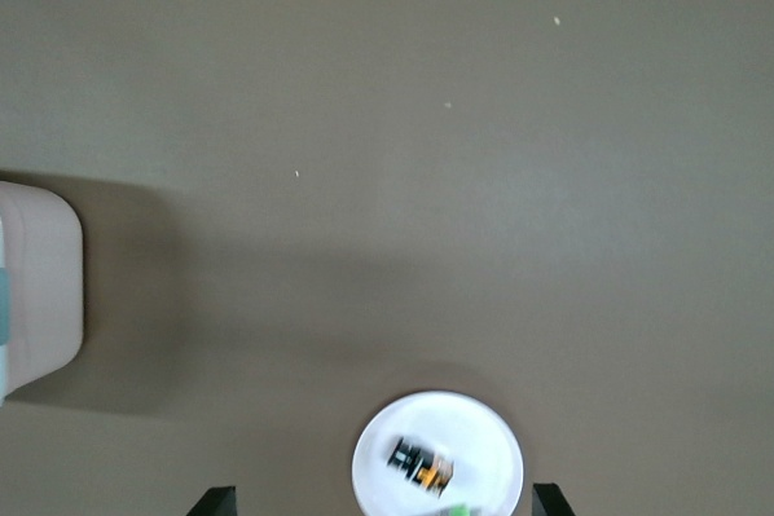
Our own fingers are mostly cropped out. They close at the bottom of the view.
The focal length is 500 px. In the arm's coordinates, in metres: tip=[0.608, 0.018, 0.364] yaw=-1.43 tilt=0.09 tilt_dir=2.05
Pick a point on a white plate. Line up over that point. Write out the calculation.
White plate: at (453, 426)
Going straight down, the gripper lands at: (431, 318)
Error right in the image ≈ 0.023 m
Error up in the image ≈ -0.117 m
Image right, in the arm's axes = (cos(yaw), sin(yaw)) = (cos(-1.43), sin(-1.43)) = (0.140, -0.990)
Image up, in the arm's axes = (-sin(yaw), cos(yaw)) = (0.990, 0.140)
Move = error right × image right + error up × image up = 0.023 × (0.140, -0.990) + (-0.117) × (0.990, 0.140) = (-0.113, -0.039) m
Goal = tip + move = (0.608, 0.018) + (-0.113, -0.039) = (0.495, -0.021) m
Length of the move = √((-0.113)² + (-0.039)²) = 0.120 m
Lined up already (within 0.02 m)? 0.120 ≥ 0.02, so no
